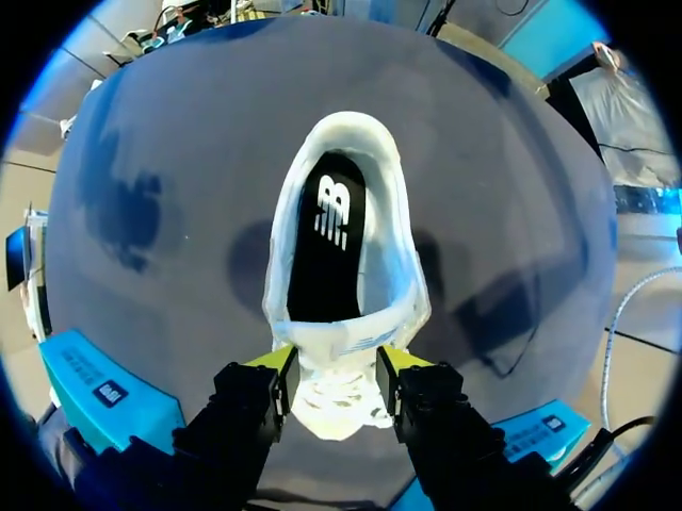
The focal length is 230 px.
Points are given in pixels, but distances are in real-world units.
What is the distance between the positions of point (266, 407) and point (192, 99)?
0.361m

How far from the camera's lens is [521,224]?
23.1 cm

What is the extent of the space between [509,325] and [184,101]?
558mm

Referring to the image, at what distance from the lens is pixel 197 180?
213mm

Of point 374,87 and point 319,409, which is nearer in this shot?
point 319,409

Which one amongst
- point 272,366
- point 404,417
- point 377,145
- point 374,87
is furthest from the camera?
point 374,87

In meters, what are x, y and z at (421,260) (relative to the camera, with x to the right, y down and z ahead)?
(0.086, 0.000, 0.227)

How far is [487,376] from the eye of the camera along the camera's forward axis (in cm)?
24.0

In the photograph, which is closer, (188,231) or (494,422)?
(188,231)

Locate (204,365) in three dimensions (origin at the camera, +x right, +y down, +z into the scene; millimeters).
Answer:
(-170, 132, 224)

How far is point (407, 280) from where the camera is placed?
0.125 m

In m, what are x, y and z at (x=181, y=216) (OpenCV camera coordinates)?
(-0.185, -0.052, 0.215)

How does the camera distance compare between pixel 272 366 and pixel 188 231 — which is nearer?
pixel 272 366

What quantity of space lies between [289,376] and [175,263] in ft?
0.718

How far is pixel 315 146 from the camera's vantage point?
0.385 ft

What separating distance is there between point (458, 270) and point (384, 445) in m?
0.265

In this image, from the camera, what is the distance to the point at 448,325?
232mm

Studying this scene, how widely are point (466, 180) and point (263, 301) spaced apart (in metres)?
0.267

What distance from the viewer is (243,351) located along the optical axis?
0.225 meters

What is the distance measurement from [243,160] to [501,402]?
1.684 feet

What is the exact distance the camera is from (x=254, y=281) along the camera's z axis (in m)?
0.222

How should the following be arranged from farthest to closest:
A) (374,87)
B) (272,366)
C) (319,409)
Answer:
(374,87) > (319,409) > (272,366)

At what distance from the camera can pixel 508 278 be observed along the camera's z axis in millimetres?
233
